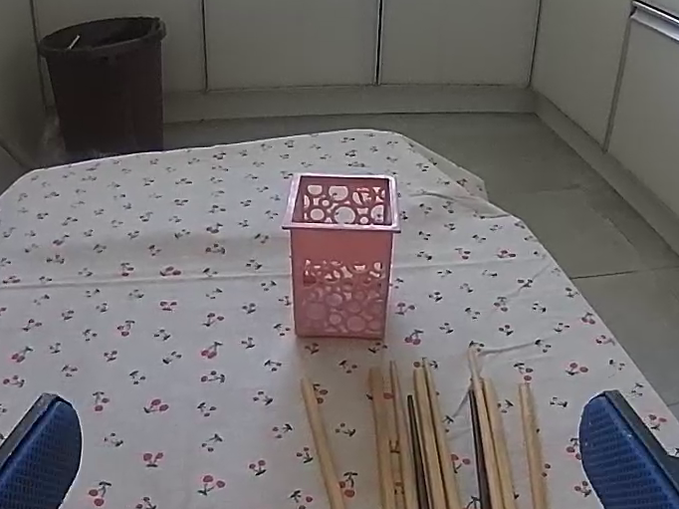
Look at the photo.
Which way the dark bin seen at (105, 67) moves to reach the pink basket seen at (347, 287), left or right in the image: right.
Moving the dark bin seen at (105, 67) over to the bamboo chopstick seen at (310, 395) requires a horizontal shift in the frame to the right.
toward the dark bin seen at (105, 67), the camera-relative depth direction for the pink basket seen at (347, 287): farther
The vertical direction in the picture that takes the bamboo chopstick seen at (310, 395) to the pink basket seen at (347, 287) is up.
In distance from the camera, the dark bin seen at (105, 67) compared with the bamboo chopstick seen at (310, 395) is farther.
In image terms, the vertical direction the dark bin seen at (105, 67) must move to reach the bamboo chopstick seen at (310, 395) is down.
